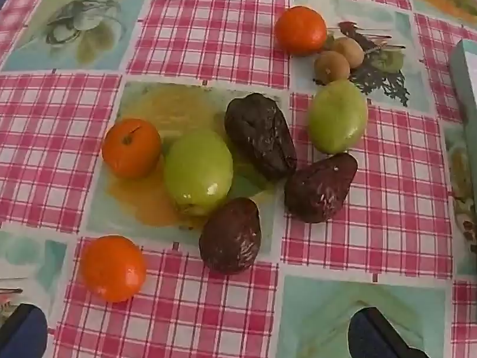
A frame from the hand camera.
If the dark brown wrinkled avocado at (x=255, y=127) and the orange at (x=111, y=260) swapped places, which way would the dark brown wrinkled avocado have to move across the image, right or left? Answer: left
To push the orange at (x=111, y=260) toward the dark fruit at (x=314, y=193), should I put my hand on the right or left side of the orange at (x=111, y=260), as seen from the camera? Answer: left
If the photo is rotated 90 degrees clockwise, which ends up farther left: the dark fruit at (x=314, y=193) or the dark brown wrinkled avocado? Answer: the dark fruit
